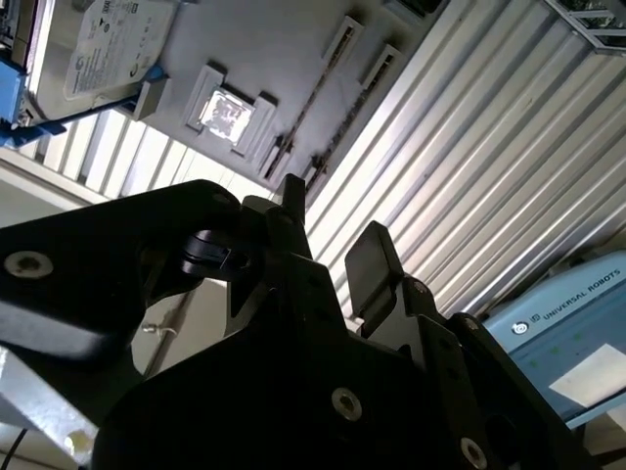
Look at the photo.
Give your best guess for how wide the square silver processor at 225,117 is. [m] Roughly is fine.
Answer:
0.04 meters.
